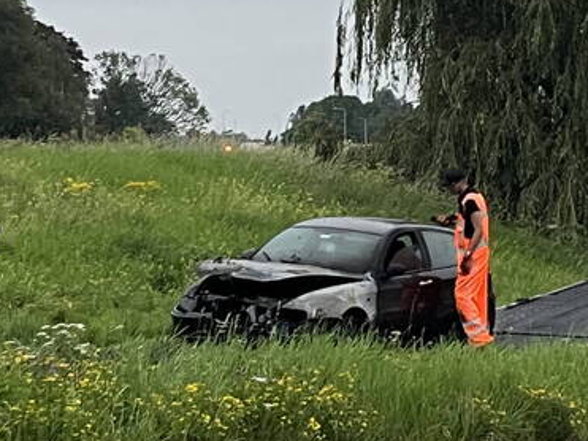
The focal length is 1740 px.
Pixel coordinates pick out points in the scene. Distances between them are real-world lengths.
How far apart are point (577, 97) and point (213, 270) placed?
14.6 meters

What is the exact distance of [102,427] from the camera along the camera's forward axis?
914 centimetres

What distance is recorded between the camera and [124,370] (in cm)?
1042

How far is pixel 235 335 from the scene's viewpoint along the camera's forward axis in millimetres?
14774

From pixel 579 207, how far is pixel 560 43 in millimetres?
2861

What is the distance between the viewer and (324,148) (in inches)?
1319

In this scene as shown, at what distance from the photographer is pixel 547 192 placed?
30.1 m

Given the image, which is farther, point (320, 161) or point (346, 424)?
point (320, 161)

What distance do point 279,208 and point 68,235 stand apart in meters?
5.55

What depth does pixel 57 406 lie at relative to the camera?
916cm

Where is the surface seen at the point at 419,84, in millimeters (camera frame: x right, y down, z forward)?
(2271, -2459, 31437)

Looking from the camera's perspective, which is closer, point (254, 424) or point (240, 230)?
point (254, 424)

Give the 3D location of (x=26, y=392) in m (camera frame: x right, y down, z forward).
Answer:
(-1.42, 0.91, 9.36)

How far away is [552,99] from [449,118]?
186 cm

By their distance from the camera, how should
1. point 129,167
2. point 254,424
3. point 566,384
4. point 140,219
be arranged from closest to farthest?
1. point 254,424
2. point 566,384
3. point 140,219
4. point 129,167

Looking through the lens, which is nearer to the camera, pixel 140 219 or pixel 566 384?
pixel 566 384

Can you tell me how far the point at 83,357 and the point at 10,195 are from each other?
1449 cm

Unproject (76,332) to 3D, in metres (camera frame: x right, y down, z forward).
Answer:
(-1.66, 0.85, 13.49)

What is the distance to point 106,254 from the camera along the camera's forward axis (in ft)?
74.0

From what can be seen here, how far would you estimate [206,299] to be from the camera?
16.1 meters

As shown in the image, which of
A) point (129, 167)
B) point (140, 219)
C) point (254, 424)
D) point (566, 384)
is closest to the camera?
point (254, 424)

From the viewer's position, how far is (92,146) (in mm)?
31136

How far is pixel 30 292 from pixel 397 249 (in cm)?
491
